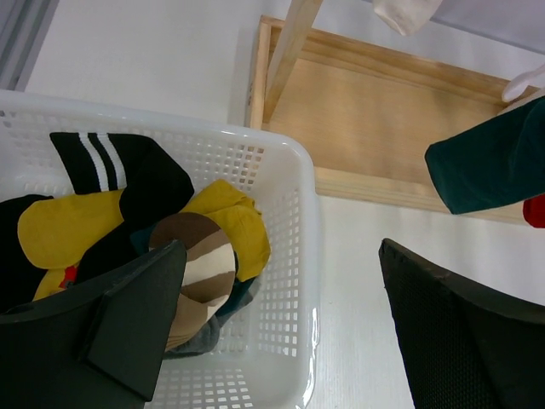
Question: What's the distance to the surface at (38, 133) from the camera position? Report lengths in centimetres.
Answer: 31.3 cm.

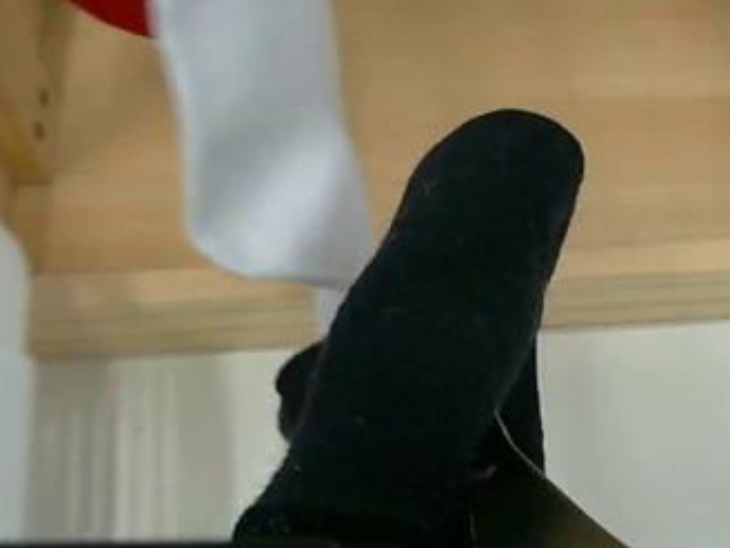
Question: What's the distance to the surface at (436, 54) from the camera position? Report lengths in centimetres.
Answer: 48.2 cm.

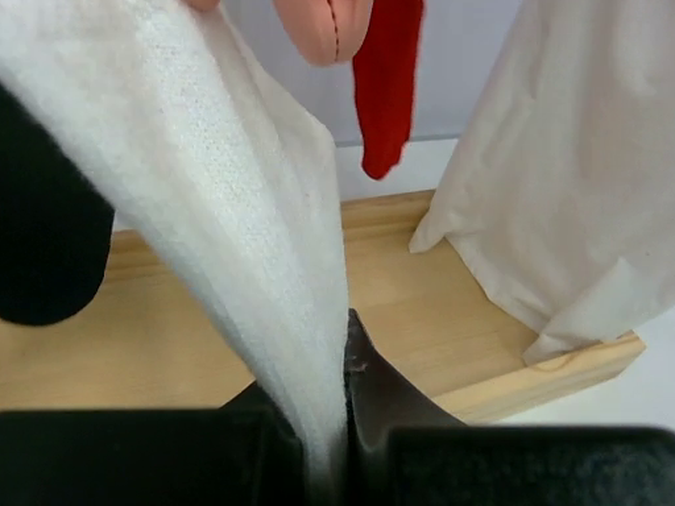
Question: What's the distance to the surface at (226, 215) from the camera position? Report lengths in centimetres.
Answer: 6.3 cm.

